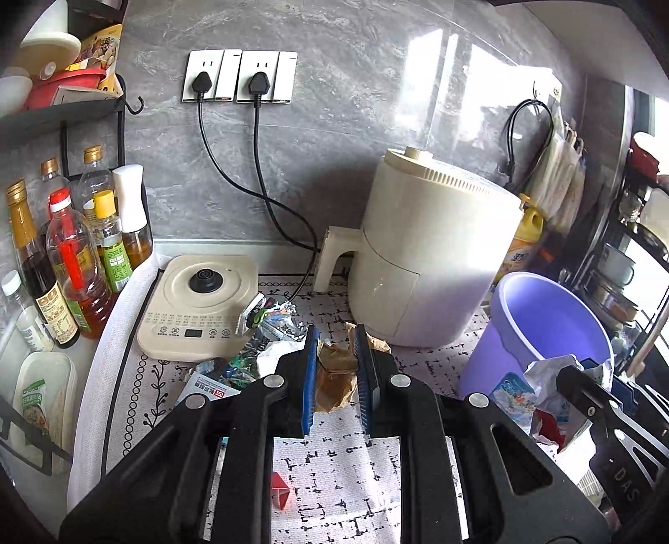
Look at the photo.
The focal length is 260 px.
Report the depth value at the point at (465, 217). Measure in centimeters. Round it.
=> 25 cm
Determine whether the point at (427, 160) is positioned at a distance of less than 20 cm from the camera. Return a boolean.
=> false
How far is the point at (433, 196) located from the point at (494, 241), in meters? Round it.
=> 0.10 m
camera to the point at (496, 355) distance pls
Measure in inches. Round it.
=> 9 in
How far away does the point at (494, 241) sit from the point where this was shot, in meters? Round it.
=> 0.27 m
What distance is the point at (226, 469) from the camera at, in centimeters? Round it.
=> 4 cm
